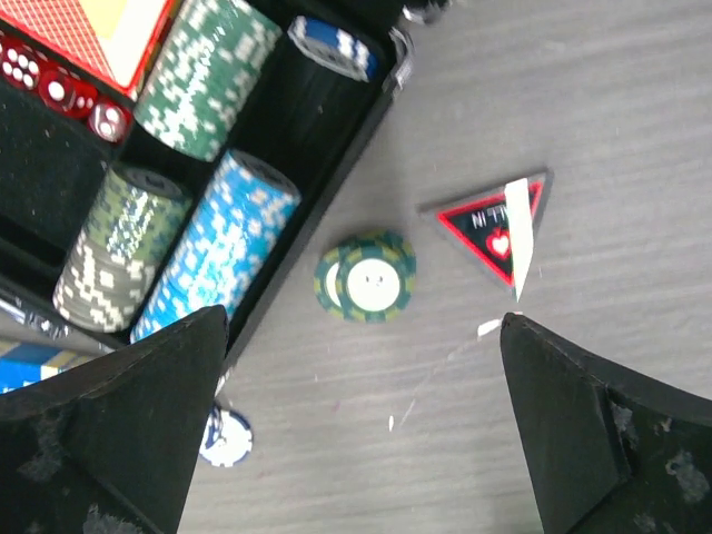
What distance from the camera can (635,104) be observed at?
23.4cm

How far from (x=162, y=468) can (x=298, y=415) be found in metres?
0.19

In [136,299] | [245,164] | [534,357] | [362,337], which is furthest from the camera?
[362,337]

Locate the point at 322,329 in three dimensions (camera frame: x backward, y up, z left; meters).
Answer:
(-0.280, -0.036, 0.019)

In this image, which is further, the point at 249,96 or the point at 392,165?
the point at 392,165

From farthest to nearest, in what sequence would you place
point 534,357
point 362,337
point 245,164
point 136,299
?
point 362,337, point 136,299, point 245,164, point 534,357

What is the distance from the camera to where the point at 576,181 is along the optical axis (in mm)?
246

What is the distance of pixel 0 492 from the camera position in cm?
6.2

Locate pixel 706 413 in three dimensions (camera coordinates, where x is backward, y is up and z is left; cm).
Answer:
(-7.1, -2.2, -5.4)

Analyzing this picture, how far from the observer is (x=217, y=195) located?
216 millimetres

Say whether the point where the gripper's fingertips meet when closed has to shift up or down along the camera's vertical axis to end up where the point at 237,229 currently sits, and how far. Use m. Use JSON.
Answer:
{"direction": "up", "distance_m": 0.034}

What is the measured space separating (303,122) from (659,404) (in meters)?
0.20

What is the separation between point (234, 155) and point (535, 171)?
0.495 ft

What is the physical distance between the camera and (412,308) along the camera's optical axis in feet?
0.89

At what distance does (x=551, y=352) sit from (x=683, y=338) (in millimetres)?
212

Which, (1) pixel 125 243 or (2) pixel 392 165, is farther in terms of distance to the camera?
(2) pixel 392 165

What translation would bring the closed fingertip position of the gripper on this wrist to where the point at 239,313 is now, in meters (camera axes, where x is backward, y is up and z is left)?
(-0.101, -0.007, 0.061)

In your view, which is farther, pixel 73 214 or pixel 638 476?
pixel 73 214

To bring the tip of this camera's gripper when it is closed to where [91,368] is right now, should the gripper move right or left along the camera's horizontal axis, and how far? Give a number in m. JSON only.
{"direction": "left", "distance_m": 0.054}

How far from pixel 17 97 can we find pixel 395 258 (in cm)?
20.9

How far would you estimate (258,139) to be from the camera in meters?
0.25

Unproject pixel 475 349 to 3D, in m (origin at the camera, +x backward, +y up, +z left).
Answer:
(-0.276, -0.048, -0.069)

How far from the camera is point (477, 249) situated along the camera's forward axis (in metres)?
0.25

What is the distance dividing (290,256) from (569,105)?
157 mm

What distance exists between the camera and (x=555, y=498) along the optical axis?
10.5 cm

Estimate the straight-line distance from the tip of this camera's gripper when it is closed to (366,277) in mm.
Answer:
96

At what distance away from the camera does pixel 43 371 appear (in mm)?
275
